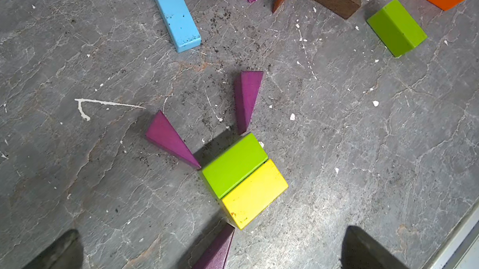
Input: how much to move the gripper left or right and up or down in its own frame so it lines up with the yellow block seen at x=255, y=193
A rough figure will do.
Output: 4 cm right / 9 cm down.
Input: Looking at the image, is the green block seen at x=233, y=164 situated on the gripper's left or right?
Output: Right.
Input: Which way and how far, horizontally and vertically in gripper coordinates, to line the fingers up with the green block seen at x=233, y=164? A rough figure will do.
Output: 2 cm right / 7 cm down.
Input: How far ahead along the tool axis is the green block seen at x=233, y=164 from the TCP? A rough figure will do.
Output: 13 cm.
